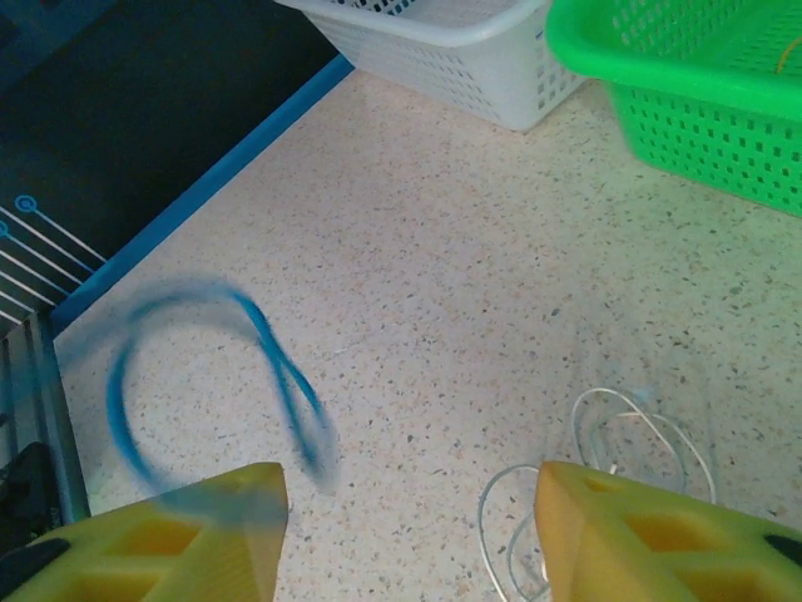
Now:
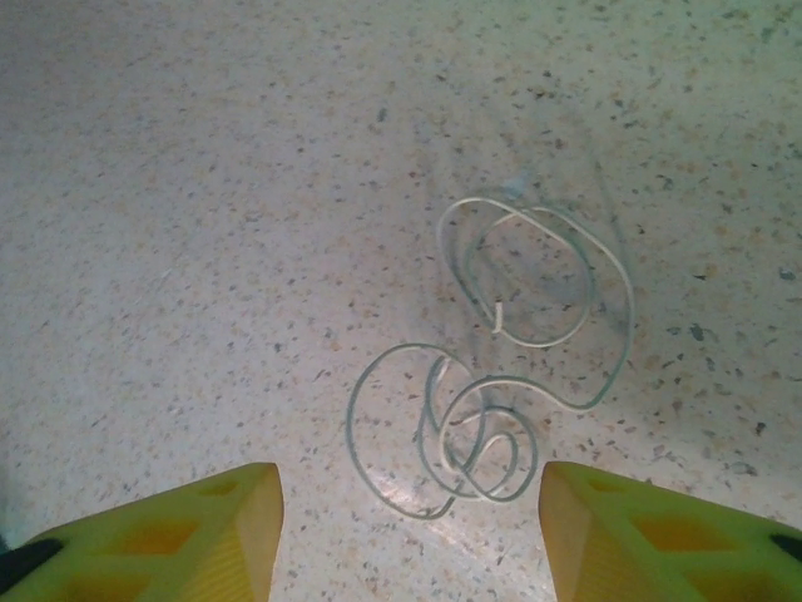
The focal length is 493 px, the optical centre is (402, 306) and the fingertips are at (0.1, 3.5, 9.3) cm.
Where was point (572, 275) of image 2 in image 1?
[669, 473]
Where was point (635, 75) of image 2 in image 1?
[751, 357]
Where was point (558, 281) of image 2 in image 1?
[656, 474]
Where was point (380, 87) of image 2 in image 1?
[560, 294]
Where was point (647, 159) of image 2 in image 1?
[747, 415]
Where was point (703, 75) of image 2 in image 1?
[801, 376]
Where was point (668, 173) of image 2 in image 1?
[762, 430]
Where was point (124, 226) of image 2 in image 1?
[321, 306]
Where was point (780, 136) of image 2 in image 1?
out of view
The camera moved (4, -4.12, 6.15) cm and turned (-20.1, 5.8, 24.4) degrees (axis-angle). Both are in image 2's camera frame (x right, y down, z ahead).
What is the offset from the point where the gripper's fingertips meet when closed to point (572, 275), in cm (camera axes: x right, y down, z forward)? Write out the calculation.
In image 1: (669, 473)
Lens distortion: small
With the camera's turn undone = (669, 473) rotated by (20.1, -5.8, -24.4) degrees = (611, 190)
Shift in y = 190 - 275 = -85 px
Pixels from centre = 190 - 306 = -116 px
Depth = (focal length * move down - pixels from centre * move ahead) / shift = (493 * (-4.12) - (-116) * 6.15) / (-85) = (-2031.16 - (-713.4)) / (-85) = -1317.76 / (-85) = 15.5 cm
Right of the camera = (x - centre x) * depth / focal length = (572 - 402) * 15.5 / 493 = 5.3 cm
Down from the camera = (y - centre y) * depth / focal length = (275 - 306) * 15.5 / 493 = -1.0 cm
From the fingertips = (right, down, depth) - fingertips = (5.3, -1.0, 15.5) - (0.1, 3.5, 9.3) = (5.2, -4.5, 6.2) cm
Between the fingers? no
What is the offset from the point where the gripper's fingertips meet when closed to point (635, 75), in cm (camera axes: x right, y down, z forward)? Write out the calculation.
In image 1: (751, 357)
Lens distortion: small
With the camera's turn undone = (751, 357) rotated by (20.1, -5.8, -24.4) degrees = (658, 46)
Shift in y = 46 - 75 = -29 px
Pixels from centre = 46 - 306 = -260 px
Depth = (focal length * move down - pixels from centre * move ahead) / shift = (493 * (-4.12) - (-260) * 6.15) / (-29) = (-2031.16 - (-1599)) / (-29) = -432.16 / (-29) = 14.9 cm
Right of the camera = (x - centre x) * depth / focal length = (635 - 402) * 14.9 / 493 = 7.0 cm
Down from the camera = (y - centre y) * depth / focal length = (75 - 306) * 14.9 / 493 = -7.0 cm
From the fingertips = (right, down, depth) - fingertips = (7.0, -7.0, 14.9) - (0.1, 3.5, 9.3) = (6.9, -10.5, 5.6) cm
Between the fingers? no
